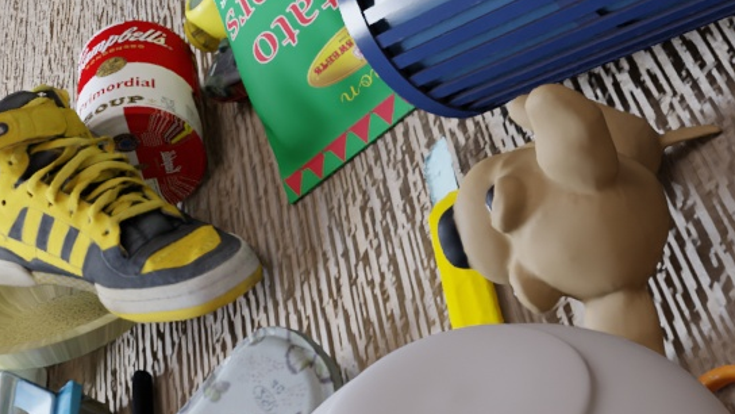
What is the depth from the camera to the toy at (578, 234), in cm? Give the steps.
Opposite edges: (460, 182), (668, 237)
True size parallel to the image plane ≈ 8.6 cm
Apparent size = √((668 − 460)² + (237 − 182)²) = 215 px
Focal length ≈ 1240 px
Depth = focal length × true size ÷ apparent size = 1240 × 8.6 ÷ 215 = 49.6 cm
